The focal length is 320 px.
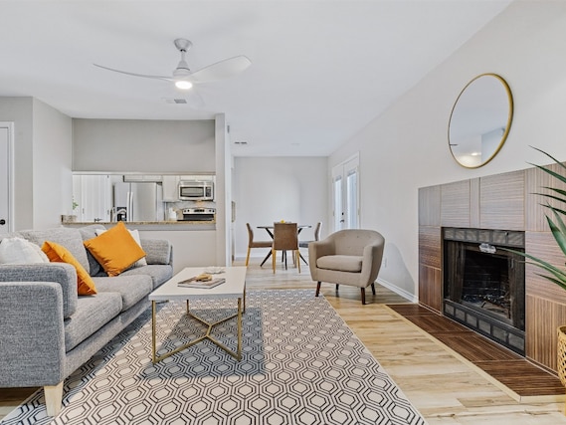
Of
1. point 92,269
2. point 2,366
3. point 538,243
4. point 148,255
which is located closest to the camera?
point 2,366

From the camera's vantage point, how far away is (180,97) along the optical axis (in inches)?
152

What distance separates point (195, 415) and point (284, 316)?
158cm

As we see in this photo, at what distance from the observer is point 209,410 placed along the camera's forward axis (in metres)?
1.58

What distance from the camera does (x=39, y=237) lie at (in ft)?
7.66

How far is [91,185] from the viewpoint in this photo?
4784mm

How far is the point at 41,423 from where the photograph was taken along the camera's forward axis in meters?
1.46

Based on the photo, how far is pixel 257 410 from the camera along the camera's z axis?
5.21 feet

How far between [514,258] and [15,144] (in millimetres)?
5365

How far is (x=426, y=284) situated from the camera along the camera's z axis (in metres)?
3.36

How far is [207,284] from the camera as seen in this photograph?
7.29 ft

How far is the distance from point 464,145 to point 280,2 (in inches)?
74.1

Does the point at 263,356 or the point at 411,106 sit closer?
the point at 263,356

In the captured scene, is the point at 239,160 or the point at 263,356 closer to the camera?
the point at 263,356

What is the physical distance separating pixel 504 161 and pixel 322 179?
5.73m

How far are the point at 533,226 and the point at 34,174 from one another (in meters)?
5.14

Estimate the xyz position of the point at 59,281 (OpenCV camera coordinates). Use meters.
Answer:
(-1.17, 0.36, 1.60)

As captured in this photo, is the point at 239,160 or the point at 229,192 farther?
the point at 239,160

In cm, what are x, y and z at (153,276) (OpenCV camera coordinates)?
(-124, 61, 297)

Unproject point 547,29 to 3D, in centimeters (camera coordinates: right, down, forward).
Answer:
(163, -113, 202)

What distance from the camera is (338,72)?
325cm

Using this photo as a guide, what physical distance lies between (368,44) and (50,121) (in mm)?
4208

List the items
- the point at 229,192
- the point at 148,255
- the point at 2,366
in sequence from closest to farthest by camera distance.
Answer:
the point at 2,366, the point at 148,255, the point at 229,192
